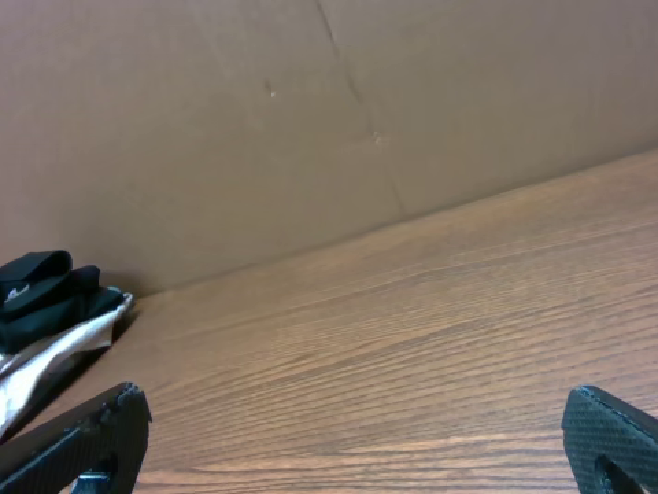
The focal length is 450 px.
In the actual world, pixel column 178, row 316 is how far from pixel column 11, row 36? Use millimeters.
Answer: 433mm
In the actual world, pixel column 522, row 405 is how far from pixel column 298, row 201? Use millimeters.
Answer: 440mm
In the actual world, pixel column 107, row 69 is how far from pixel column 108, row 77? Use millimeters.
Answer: 11mm
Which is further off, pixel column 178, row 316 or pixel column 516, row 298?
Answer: pixel column 178, row 316
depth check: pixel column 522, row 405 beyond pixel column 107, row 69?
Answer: nope
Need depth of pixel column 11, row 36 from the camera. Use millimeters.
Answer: 601mm
